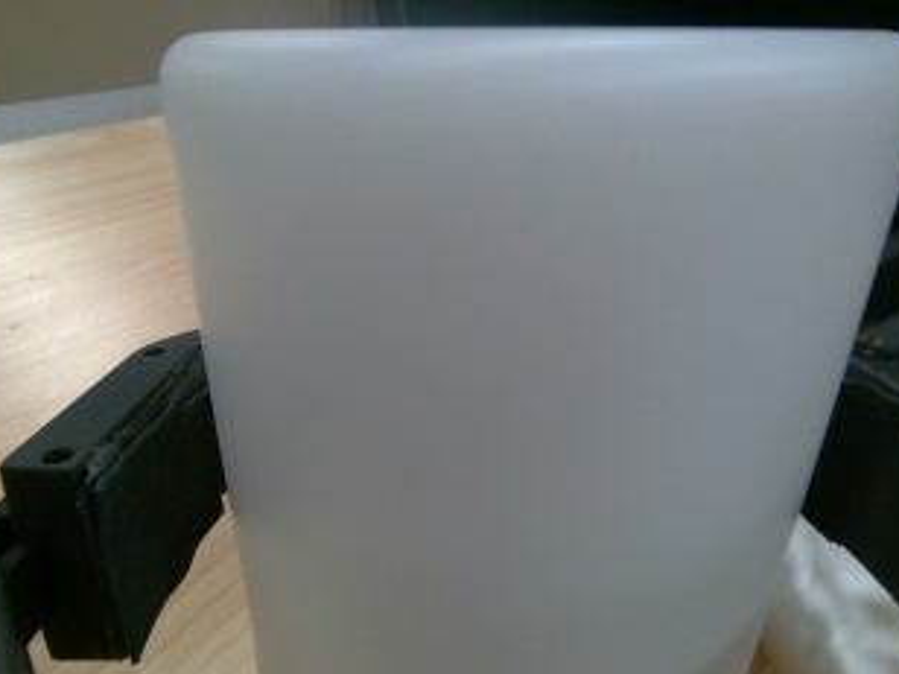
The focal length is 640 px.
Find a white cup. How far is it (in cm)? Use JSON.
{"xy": [538, 226], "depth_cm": 4.8}
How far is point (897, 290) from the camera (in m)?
0.14
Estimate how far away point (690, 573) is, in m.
0.06
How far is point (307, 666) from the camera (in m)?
0.08
